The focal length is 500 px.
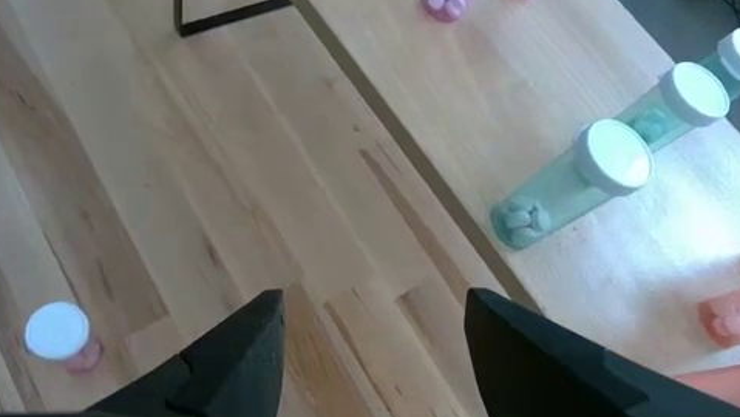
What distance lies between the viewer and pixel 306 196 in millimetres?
363

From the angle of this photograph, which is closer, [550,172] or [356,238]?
[550,172]

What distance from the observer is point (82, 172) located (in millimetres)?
313

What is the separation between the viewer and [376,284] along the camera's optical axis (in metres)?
0.353

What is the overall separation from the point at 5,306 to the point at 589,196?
302 millimetres

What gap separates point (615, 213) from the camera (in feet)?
0.803

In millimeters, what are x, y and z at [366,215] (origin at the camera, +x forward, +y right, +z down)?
(373, -3, 5)

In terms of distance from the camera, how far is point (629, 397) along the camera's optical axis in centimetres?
6.3

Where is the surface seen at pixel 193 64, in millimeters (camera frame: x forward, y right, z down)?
(377, -135, -110)

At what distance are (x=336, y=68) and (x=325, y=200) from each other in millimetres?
124

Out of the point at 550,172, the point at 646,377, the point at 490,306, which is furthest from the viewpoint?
the point at 550,172

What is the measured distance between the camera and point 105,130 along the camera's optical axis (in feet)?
1.085

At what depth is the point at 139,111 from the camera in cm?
34.5

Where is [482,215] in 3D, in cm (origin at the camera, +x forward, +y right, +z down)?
(21.8, 4.8, 0.3)

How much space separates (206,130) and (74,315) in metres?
0.172

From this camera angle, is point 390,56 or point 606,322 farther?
point 390,56

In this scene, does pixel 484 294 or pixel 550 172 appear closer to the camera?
pixel 484 294

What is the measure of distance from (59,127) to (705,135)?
0.396 metres

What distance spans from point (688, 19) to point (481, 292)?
8.910ft

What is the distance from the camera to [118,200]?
31.4 centimetres

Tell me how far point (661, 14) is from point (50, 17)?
2499 mm

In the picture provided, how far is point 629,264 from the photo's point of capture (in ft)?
0.766

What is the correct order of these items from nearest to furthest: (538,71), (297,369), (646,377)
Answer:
(646,377) → (538,71) → (297,369)
